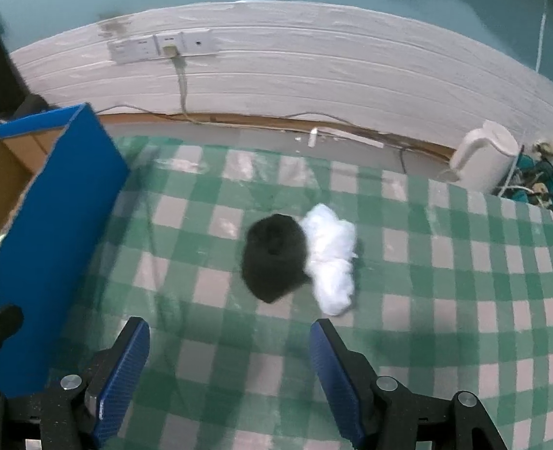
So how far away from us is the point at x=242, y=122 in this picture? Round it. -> 91 centimetres
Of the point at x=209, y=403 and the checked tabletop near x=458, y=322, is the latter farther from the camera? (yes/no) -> yes
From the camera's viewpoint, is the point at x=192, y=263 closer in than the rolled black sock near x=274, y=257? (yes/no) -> no
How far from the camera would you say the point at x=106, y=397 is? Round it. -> 6 centimetres
